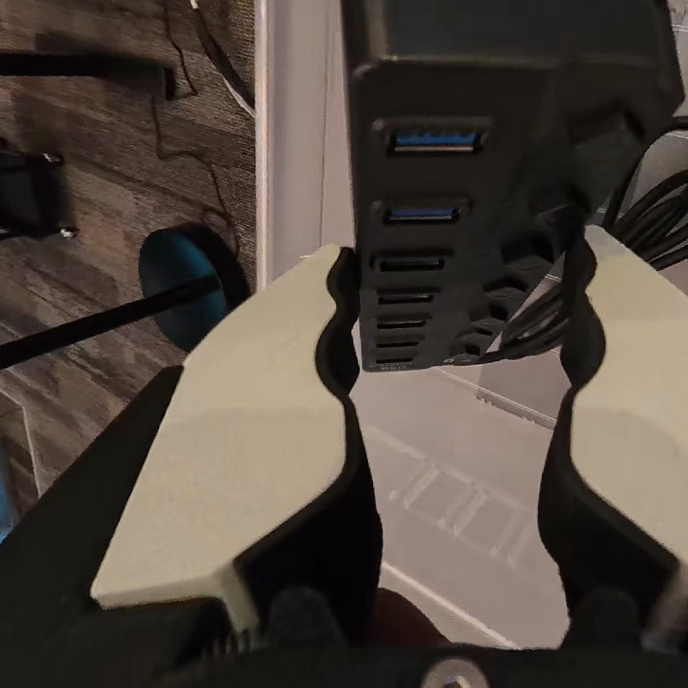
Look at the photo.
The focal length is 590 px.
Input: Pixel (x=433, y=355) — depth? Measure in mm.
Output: About 164mm
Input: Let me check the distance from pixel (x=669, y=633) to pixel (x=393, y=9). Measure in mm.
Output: About 79mm
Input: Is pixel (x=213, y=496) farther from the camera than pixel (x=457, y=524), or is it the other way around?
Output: Pixel (x=457, y=524)
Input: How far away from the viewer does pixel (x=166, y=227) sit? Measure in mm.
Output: About 1804mm
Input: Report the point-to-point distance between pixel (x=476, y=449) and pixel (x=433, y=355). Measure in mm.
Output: About 117mm
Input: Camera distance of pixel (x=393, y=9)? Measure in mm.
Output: About 69mm
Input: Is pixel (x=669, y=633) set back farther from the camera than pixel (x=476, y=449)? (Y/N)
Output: N
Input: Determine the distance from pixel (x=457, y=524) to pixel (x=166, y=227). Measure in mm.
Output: About 1710mm
